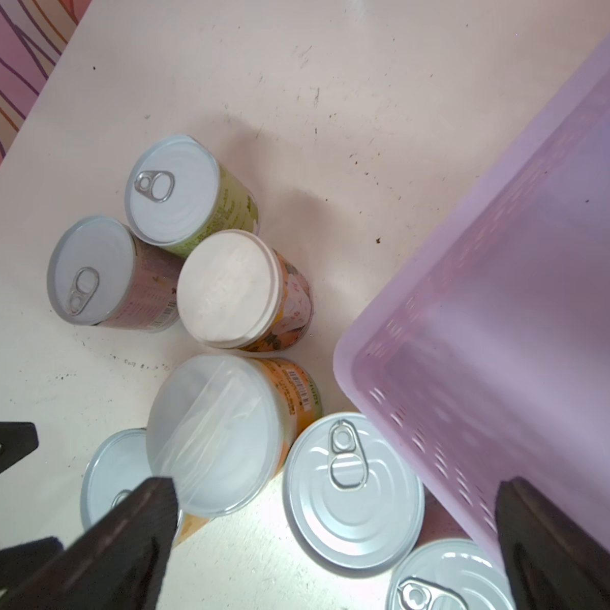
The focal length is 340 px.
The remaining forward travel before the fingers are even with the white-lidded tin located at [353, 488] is 5.9 centimetres.
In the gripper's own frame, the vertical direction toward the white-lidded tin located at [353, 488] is down.
